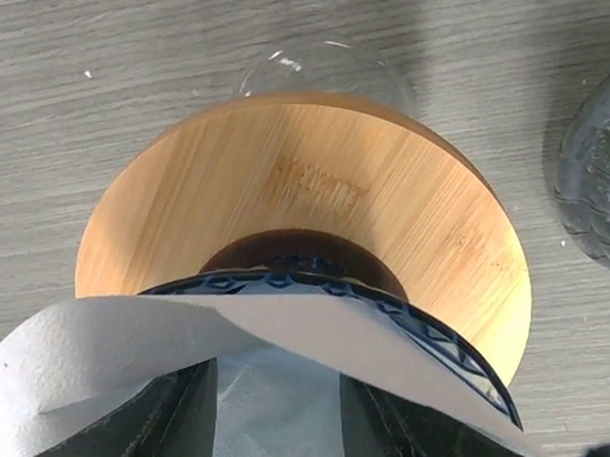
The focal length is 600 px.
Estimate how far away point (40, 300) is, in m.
0.34
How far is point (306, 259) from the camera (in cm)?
13.9
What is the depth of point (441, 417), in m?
0.10
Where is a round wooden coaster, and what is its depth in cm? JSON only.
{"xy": [282, 161], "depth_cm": 13.5}
